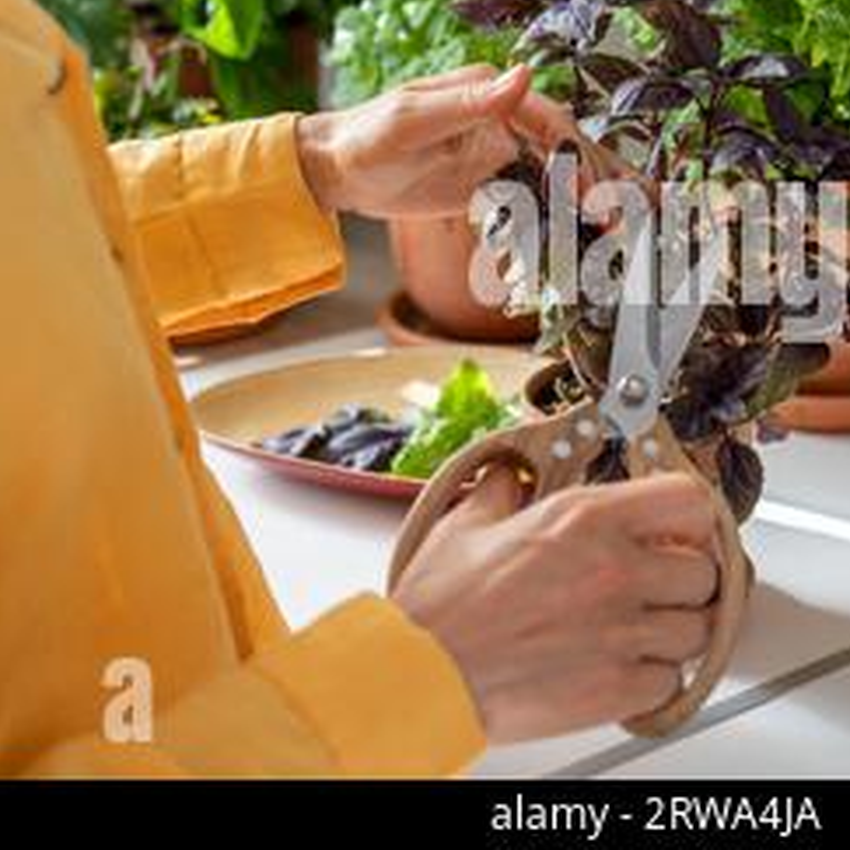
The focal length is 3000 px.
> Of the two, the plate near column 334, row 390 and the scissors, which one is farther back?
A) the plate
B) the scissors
A)
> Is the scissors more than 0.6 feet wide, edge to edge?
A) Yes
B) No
B)
